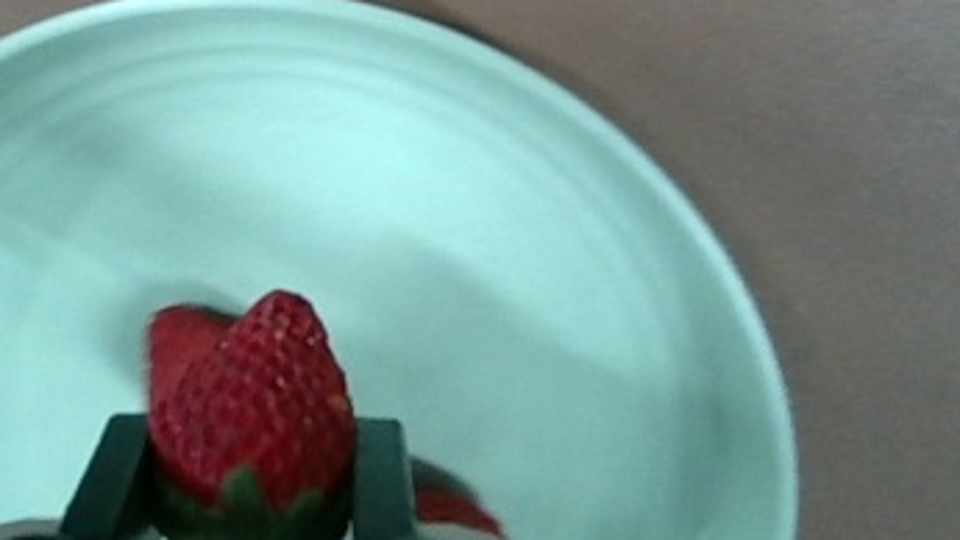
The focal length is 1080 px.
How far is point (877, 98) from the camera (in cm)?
19.5
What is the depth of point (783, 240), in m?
0.20
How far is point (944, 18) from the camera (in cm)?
19.0
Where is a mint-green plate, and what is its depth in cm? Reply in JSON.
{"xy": [524, 296], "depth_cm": 20.9}
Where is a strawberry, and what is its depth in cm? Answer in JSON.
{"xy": [251, 427], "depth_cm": 14.0}
